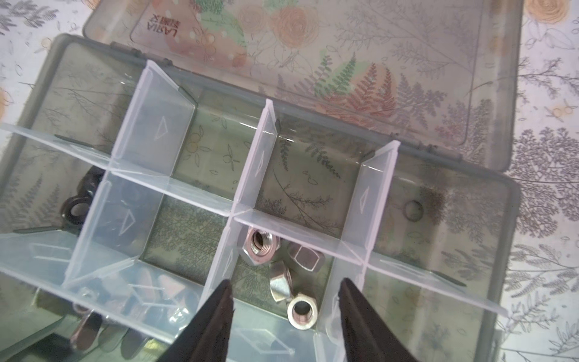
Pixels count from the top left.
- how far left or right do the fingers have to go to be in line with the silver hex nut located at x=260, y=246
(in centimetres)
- 1.7 cm to the left
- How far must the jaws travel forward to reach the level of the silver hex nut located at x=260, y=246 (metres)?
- 0.044 m
